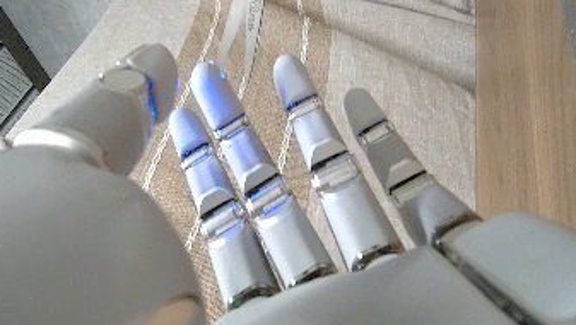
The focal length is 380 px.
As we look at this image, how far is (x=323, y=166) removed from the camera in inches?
5.30

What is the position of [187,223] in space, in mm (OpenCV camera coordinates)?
(-156, 86, 570)

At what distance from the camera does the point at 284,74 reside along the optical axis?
16.2 centimetres

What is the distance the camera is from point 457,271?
73mm

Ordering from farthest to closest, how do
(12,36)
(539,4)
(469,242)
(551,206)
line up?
1. (12,36)
2. (539,4)
3. (551,206)
4. (469,242)

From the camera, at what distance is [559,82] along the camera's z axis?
393 millimetres

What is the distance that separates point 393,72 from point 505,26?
0.189 metres

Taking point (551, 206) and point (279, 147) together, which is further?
point (279, 147)

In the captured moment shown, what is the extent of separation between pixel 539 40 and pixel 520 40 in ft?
0.224

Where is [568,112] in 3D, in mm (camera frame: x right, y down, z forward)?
(256, -42, 366)

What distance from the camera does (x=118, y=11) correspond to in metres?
0.918

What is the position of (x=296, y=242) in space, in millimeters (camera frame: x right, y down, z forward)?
(2, 23, 119)

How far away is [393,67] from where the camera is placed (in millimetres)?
746

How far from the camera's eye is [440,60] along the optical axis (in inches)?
30.66

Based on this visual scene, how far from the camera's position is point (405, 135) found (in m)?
0.655

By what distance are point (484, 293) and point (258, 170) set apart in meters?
0.088

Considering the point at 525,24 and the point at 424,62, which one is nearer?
the point at 525,24

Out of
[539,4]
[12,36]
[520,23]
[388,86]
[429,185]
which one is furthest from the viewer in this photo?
[12,36]

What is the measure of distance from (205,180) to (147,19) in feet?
2.840

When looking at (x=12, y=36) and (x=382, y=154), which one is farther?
(x=12, y=36)

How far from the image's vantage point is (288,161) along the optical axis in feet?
2.084

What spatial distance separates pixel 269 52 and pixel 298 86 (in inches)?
25.97
